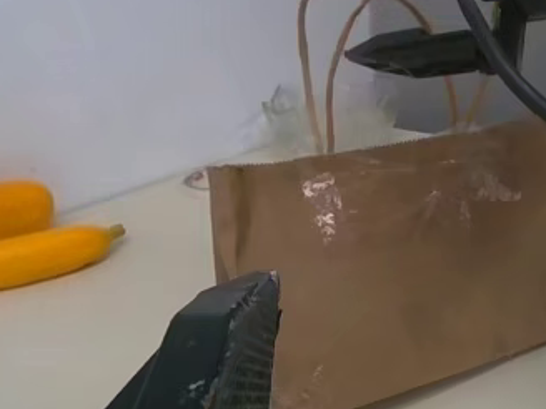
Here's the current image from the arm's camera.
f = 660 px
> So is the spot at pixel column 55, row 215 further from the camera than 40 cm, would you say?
Yes
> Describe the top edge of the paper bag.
Finely jagged, zigzag-cut edge
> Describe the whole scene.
A brown paper bag with cord-like handles sits on a pale surface, with some clear, crinkled plastic behind it. Two yellow-orange vegetables that look like squash lie at the left, near a white wall. Black gripper fingers reach in from the bottom and the upper right.
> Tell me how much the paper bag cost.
I can't tell what the bag cost from a photo.
